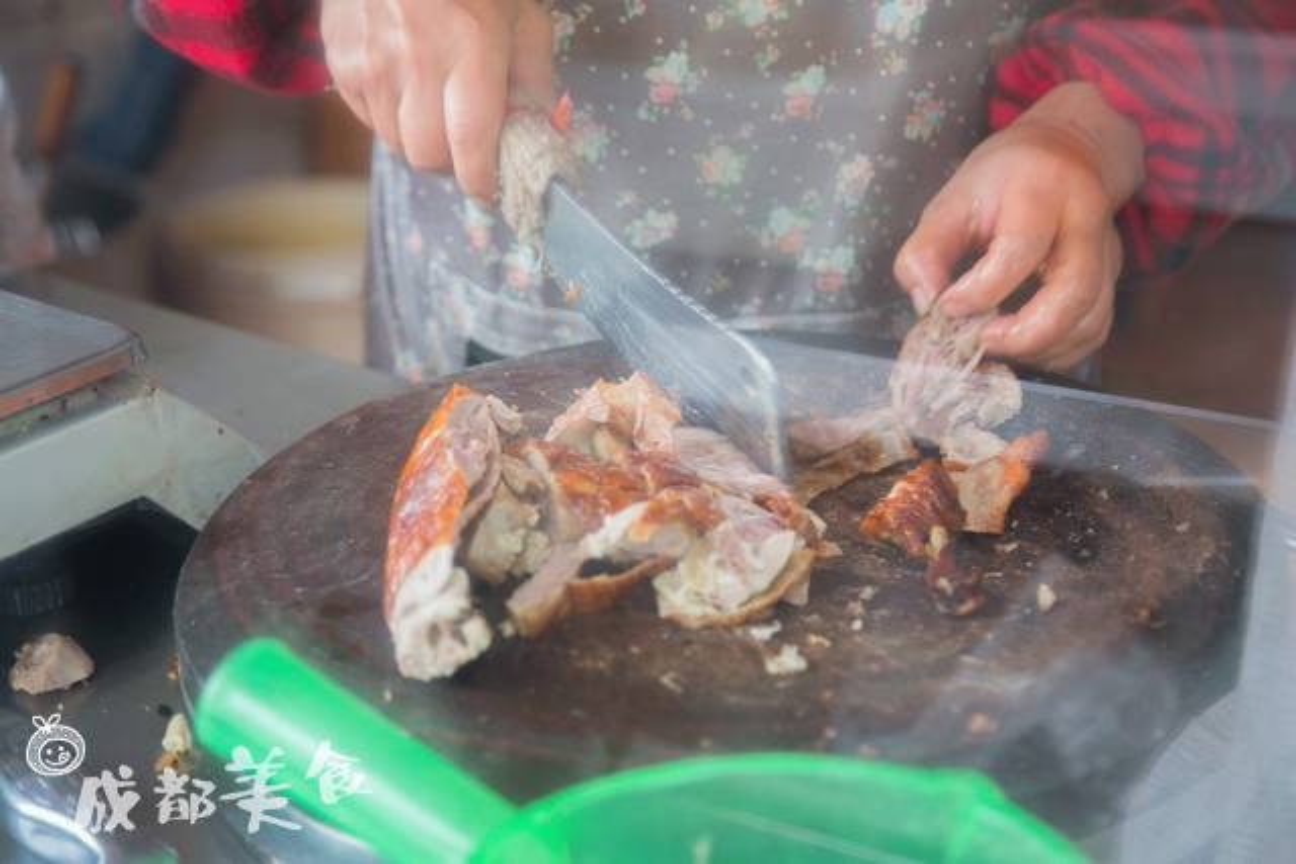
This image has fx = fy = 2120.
1. How far is the cleaver knife at column 667, row 332 from the white meat chunk at column 49, row 664? Give it in meters. Use a full sentence.
Measured in 3D, the distance from the cleaver knife at column 667, row 332 to the white meat chunk at column 49, row 664 is 0.302 metres.
2. How long is it, the dark wood cutting surface? Give it in meters. Use a full sentence.
The physical length of the dark wood cutting surface comes to roughly 0.415 metres.
